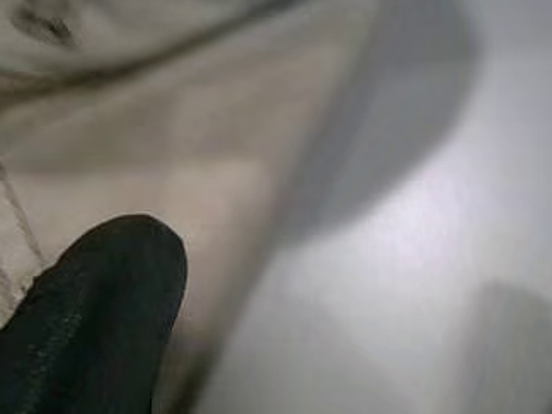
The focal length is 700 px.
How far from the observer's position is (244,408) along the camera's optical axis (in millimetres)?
119

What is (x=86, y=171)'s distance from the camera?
131mm

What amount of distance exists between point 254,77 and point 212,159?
0.021 m

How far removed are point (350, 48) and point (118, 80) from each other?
0.183 ft

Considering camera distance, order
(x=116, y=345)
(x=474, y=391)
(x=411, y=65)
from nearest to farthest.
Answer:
(x=116, y=345), (x=474, y=391), (x=411, y=65)

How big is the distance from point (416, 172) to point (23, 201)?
0.078 m

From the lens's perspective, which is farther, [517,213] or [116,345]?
[517,213]

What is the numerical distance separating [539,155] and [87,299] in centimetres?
10.8

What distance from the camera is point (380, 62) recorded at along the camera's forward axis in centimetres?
16.4

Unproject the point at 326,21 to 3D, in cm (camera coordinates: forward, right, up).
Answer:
(15.9, 1.2, 4.3)

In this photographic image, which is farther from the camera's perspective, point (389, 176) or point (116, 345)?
point (389, 176)

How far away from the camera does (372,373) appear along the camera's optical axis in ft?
0.396

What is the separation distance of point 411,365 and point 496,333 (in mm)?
17

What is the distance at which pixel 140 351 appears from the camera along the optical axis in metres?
0.080

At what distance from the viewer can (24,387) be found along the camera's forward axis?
0.207 ft

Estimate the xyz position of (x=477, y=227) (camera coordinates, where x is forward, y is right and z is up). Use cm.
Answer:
(13.6, 4.1, -0.4)

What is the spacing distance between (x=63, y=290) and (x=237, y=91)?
7.8 cm

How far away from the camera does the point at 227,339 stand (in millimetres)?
126

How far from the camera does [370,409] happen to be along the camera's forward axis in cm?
11.7

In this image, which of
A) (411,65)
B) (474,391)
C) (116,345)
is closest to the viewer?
(116,345)

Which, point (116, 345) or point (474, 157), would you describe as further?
point (474, 157)

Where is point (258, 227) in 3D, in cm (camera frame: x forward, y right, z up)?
(13.7, -0.3, -0.4)

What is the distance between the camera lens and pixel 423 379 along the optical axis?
0.119 m
